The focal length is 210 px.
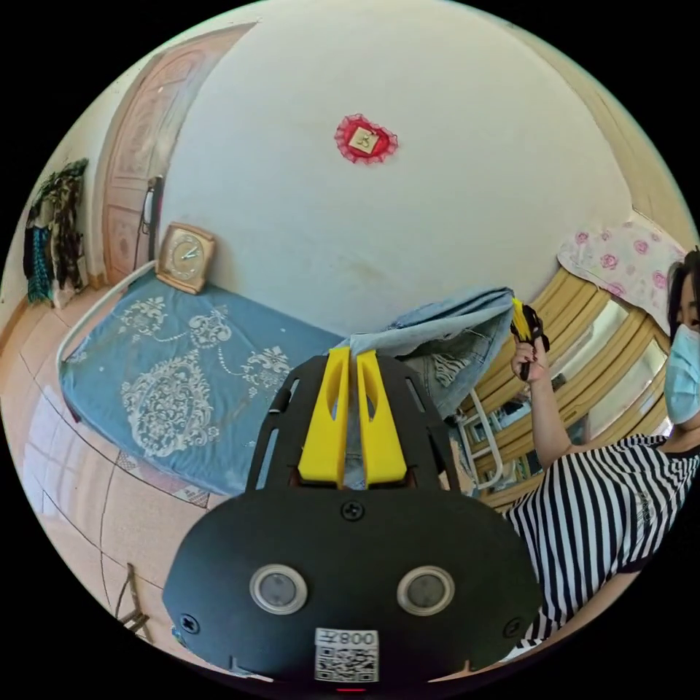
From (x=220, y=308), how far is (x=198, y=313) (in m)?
0.139

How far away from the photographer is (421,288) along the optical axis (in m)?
1.154

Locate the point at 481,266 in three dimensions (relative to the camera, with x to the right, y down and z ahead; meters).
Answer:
(0.783, -0.546, 1.031)

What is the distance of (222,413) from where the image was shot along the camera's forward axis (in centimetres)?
70.5

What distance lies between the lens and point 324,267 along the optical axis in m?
1.070

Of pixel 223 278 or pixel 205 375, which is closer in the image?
pixel 205 375

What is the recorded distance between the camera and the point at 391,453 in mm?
68

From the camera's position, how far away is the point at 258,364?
944 millimetres

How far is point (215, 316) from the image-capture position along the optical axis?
976 millimetres

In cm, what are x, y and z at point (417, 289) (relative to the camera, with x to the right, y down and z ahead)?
(39.0, -40.6, 115.8)

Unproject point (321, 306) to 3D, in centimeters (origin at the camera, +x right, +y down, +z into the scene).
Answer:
(-19.4, -31.5, 125.6)

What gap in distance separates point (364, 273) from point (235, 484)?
45.55 inches

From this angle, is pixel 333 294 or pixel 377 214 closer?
pixel 377 214

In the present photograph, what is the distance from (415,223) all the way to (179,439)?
1.409m

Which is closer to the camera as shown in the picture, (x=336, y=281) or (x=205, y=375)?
(x=205, y=375)

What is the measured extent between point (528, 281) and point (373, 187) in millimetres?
1199

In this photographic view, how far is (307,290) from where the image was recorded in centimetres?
117.0

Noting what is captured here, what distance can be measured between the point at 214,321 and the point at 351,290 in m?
0.796

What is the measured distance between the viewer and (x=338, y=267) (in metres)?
1.074

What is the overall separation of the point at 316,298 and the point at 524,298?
1482 millimetres

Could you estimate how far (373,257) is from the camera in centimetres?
103.0
